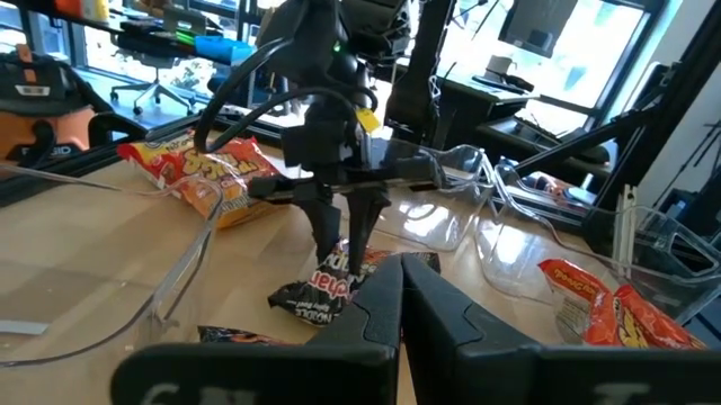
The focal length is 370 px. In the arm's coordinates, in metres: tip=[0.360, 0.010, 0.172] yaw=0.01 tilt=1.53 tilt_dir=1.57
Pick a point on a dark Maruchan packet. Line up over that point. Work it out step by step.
Dark Maruchan packet: at (313, 298)
Where the gripper would land: below the picture
Gap right in the picture ≈ -0.016 m
Gap up in the picture ≈ 0.157 m
Picture right, in the arm's axes = (cos(yaw), sin(yaw)) = (cos(0.01), sin(0.01)) = (1.000, 0.010)
Picture up, in the arm's axes = (-sin(yaw), cos(yaw)) = (-0.010, 1.000)
Move = gap right * picture right + gap up * picture up = -0.016 * (1.000, 0.010) + 0.157 * (-0.010, 1.000) = (-0.018, 0.157) m
Target = tip + move = (0.360, 0.010) + (-0.018, 0.157) = (0.342, 0.167) m
Length of the move = sqrt((-0.018)^2 + 0.157^2) = 0.158 m
Lined up already (within 0.02 m)? 0.158 >= 0.02, so no
